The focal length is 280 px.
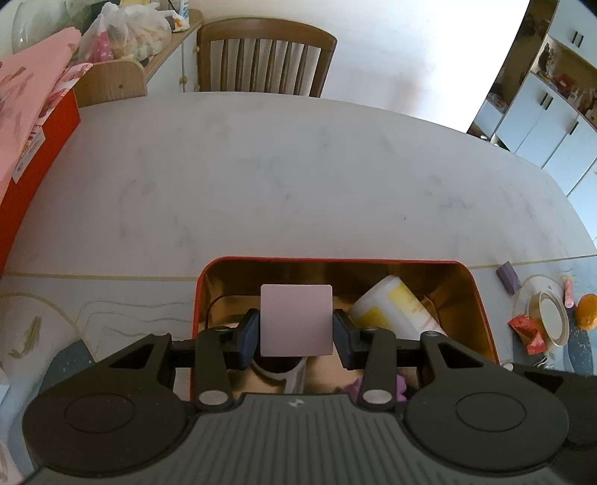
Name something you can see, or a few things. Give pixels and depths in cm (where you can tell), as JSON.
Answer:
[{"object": "flat pink square block", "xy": [297, 319], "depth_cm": 14.2}, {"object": "purple wedge", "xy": [509, 276], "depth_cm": 24.7}, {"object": "small bowl", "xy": [554, 317]}, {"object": "red tin", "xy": [481, 299]}, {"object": "pale table", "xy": [299, 168], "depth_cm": 29.2}]

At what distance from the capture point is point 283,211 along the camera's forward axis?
25.5 cm

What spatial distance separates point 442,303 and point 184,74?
0.743 meters

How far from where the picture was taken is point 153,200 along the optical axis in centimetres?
23.9

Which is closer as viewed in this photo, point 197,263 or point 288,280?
point 288,280

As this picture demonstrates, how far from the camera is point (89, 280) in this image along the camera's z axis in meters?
0.184

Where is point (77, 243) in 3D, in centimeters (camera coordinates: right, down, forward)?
(-20.0, -0.5, 19.9)

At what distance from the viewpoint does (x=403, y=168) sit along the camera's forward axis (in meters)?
0.328

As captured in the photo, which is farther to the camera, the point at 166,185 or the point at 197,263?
the point at 166,185

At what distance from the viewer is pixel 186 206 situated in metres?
0.241

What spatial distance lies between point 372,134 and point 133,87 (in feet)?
1.239

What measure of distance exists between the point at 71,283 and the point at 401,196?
34.3cm

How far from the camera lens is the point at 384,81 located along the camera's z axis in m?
0.947

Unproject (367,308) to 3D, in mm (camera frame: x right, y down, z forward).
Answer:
(44, 36, 165)

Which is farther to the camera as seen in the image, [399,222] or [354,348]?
[399,222]

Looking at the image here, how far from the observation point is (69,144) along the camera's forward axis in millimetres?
268

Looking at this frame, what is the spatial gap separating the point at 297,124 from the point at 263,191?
0.136 m

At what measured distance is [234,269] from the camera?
0.518 feet
